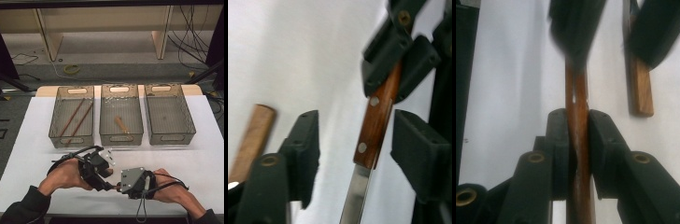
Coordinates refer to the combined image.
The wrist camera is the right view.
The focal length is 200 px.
Query: When you look at this photo, can you tell me which of the two, pixel [517, 41] or the handle at [576, 98], is positioned farther away from the camera that took it? Use a full sentence.
Result: Of the two, pixel [517, 41] and the handle at [576, 98], the farther is pixel [517, 41].
Query: With pixel [536, 103] as zero, what's the depth of pixel [661, 117]? Use m. Use a full sentence.
Result: The depth of pixel [661, 117] minus the depth of pixel [536, 103] comes out to 0.026 metres.
Query: Estimate the distance between the camera and pixel [559, 41]. Use m. Use a full sentence.
Result: From where the picture was taken, pixel [559, 41] is about 0.071 metres away.
Query: Tell me the distance between pixel [541, 91] and the handle at [576, 98]. Use m. Use a full sentence.
Result: The actual distance between pixel [541, 91] and the handle at [576, 98] is close to 0.076 metres.
Query: Camera-to-pixel [529, 149] range? Use m. Use a full sentence.
Result: The distance between the camera and pixel [529, 149] comes out to 0.142 metres.
Query: what is distance of pixel [541, 91] to the camera
Use m. Tell me briefly.
Result: Pixel [541, 91] sits 0.158 metres from the camera.
